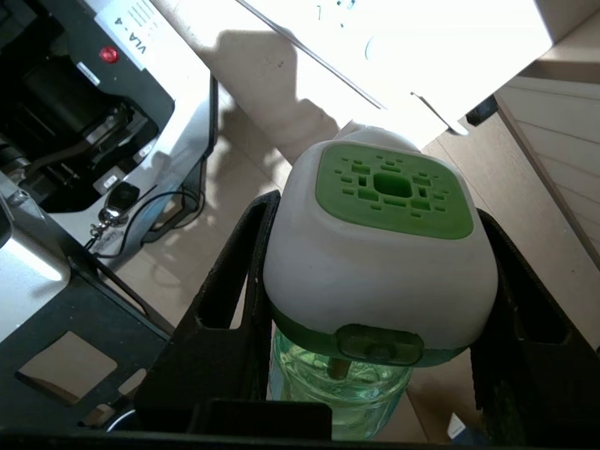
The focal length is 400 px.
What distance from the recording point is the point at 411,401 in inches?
50.34

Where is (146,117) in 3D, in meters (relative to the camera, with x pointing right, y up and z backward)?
(-0.288, 0.203, -0.788)

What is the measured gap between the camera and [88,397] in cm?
38.5

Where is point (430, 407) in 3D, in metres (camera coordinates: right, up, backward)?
(0.453, -0.630, -1.348)

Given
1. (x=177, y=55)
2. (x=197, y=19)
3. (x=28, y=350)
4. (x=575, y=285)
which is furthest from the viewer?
(x=575, y=285)

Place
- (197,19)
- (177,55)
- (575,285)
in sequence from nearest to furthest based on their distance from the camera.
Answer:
(197,19) → (177,55) → (575,285)

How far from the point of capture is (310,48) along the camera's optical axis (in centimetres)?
26.4

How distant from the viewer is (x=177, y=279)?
1167mm

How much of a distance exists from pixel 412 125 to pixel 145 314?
28.1 cm

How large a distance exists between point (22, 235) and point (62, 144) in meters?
0.546

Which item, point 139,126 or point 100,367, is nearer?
point 100,367

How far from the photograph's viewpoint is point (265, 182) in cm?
108.1

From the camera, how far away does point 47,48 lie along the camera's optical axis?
74.8cm

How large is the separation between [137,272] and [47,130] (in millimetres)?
470

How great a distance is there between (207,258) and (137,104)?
19.76 inches

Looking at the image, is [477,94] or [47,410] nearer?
[477,94]

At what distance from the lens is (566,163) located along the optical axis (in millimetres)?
852

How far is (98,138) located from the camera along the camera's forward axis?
2.705 feet

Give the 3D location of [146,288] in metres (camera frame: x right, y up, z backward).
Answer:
(-0.430, -0.179, -1.175)

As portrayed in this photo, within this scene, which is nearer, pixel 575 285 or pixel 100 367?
pixel 100 367

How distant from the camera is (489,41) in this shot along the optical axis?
266 millimetres

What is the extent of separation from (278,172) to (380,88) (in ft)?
2.653

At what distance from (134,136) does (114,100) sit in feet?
0.240
